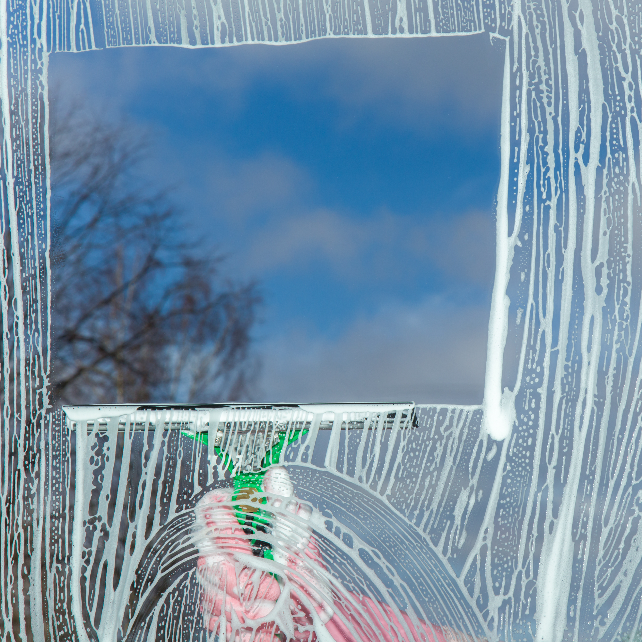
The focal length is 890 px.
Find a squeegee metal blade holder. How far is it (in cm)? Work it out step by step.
Location: (237, 420)
Endpoints: (67, 417), (414, 417)
Size in pixels = 414 - 67 = 347 px
Real size ~ 34.5 cm
Distance = focal length * real size / size in pixels = 890 * 34.5 / 347 = 88.5 cm
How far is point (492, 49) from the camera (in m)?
0.923
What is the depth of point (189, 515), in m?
0.881
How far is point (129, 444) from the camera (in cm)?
89.0
